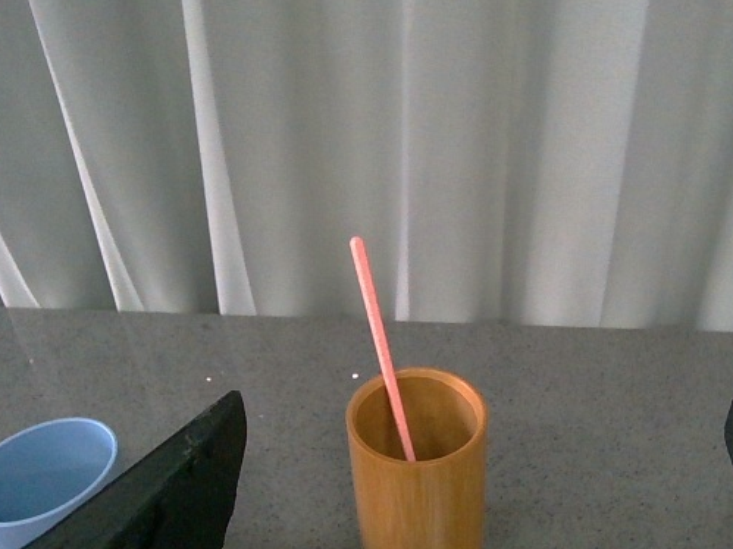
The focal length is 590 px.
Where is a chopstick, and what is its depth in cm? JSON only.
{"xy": [382, 347], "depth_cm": 36.0}
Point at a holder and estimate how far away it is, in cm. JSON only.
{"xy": [416, 489], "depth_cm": 31.4}
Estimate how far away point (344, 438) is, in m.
0.501
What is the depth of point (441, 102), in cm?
52.8
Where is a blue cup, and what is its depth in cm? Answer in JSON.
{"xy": [38, 483], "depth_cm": 37.0}
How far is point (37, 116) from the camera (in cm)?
58.5
